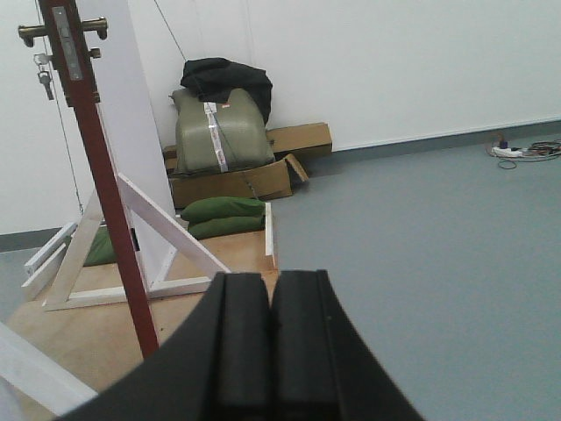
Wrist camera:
The point at <23, 147> — depth? A rough figure will do. Don't use digits.
Two hundred fifty-eight centimetres
The point at <92, 274> is it farther from camera than the point at <49, 192>? Write 1 for yes and 0 for no.
0
Please report the distance between the lens and the point at <126, 70>. A rough figure will do. Don't use digits.
One hundred ninety centimetres
